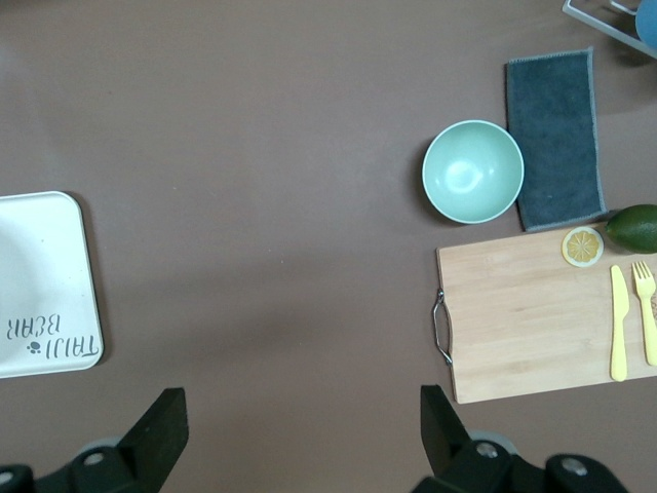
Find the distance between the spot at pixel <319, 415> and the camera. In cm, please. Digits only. 60.6
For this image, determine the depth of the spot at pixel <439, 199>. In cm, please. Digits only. 55.1
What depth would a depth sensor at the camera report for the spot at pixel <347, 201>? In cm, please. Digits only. 57.5
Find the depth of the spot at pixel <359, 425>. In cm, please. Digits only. 60.7
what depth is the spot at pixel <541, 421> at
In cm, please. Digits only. 60.2
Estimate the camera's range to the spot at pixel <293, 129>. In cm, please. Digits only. 56.5
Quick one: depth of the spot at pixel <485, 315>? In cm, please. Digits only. 57.9
